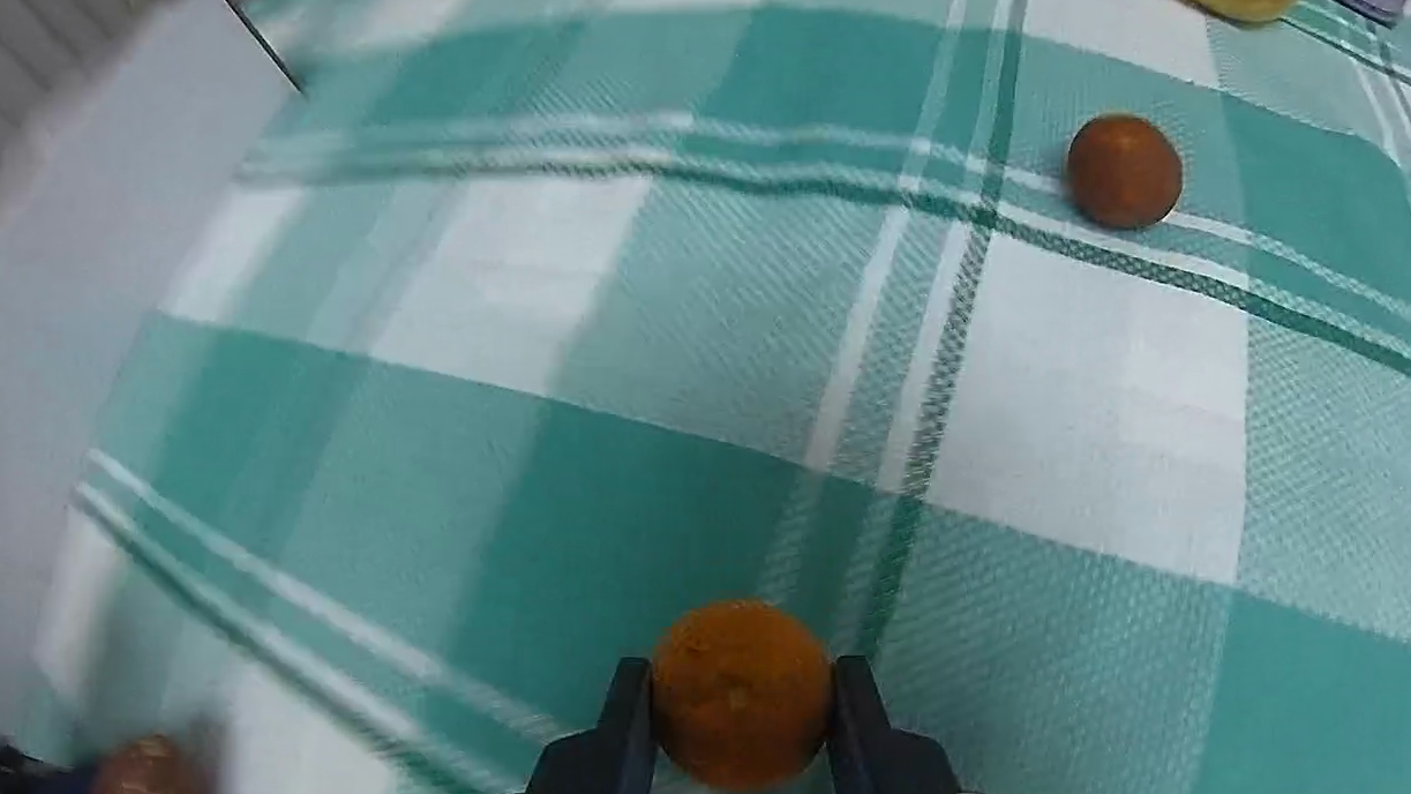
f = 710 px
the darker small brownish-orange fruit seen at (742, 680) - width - 0.028 m
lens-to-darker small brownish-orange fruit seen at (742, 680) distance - 0.105 m
